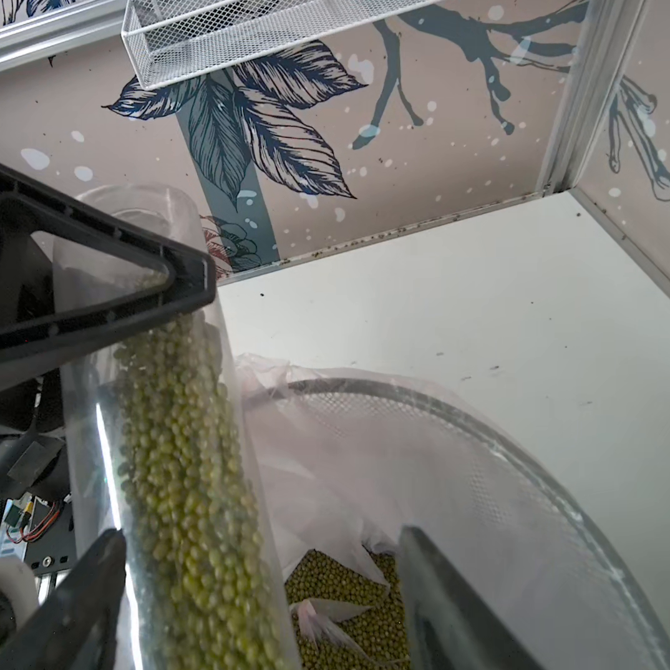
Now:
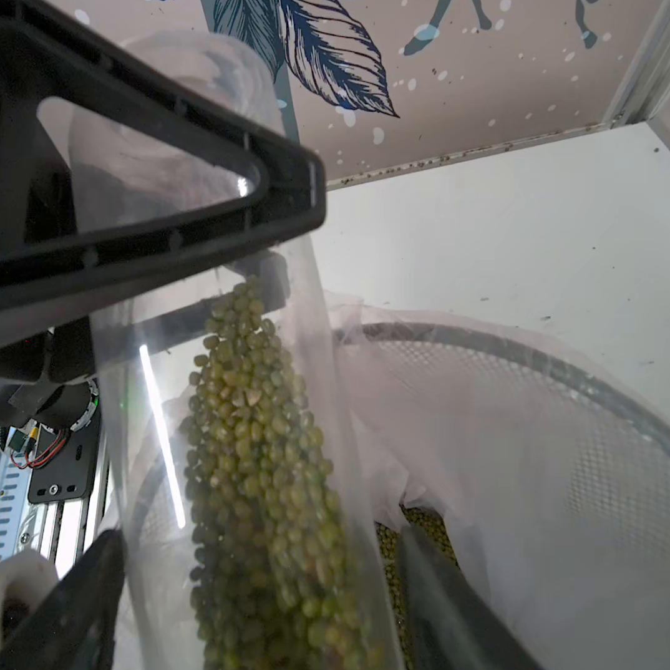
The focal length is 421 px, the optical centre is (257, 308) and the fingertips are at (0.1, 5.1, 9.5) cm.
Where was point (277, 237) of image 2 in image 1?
[180, 311]
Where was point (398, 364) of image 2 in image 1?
[320, 412]
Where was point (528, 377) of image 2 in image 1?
[417, 416]
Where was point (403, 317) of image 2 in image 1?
[323, 374]
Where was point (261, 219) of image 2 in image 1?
[169, 299]
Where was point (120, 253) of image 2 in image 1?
[74, 326]
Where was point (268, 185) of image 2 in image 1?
[175, 277]
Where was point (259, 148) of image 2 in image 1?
[169, 254]
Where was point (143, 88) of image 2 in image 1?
[93, 223]
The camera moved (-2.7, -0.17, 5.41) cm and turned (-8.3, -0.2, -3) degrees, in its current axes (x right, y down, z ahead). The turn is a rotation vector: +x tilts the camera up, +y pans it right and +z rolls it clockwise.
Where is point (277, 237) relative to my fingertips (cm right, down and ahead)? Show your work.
Same point in image 1: (180, 311)
Lens distortion: small
Without the rotation = (180, 311) rotated by (8.3, 0.2, 3) degrees = (182, 246)
Shift in x = 182 - 277 = -95 px
Pixels from centre = 182 - 257 = -75 px
Depth = (focal length * move right - pixels from centre * move ahead) / shift = (421 * (-2.7) - (-75) * 5.41) / (-95) = (-1136.7 - (-405.75)) / (-95) = -730.95 / (-95) = 7.7 cm
Right of the camera = (x - centre x) * depth / focal length = (277 - 257) * 7.7 / 421 = 0.4 cm
Down from the camera = (y - centre y) * depth / focal length = (237 - 308) * 7.7 / 421 = -1.3 cm
Offset = (right, down, depth) - fingertips = (0.4, -1.3, 7.7) - (0.1, 5.1, 9.5) = (0.3, -6.4, -1.8) cm
Would closing now pinch that exact spot? no
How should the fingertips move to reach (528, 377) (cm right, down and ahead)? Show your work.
Same point in image 1: (417, 416)
Lens distortion: small
Without the rotation = (417, 416) rotated by (8.3, 0.2, 3) degrees = (410, 361)
Shift in x = 410 - 528 = -118 px
Pixels from centre = 410 - 257 = 153 px
Depth = (focal length * move right - pixels from centre * move ahead) / shift = (421 * (-2.7) - 153 * 5.41) / (-118) = (-1136.7 - 827.73) / (-118) = -1964.43 / (-118) = 16.6 cm
Right of the camera = (x - centre x) * depth / focal length = (528 - 257) * 16.6 / 421 = 10.7 cm
Down from the camera = (y - centre y) * depth / focal length = (377 - 308) * 16.6 / 421 = 2.7 cm
Offset = (right, down, depth) - fingertips = (10.7, 2.7, 16.6) - (0.1, 5.1, 9.5) = (10.6, -2.4, 7.1) cm
Would closing now pinch that exact spot? no
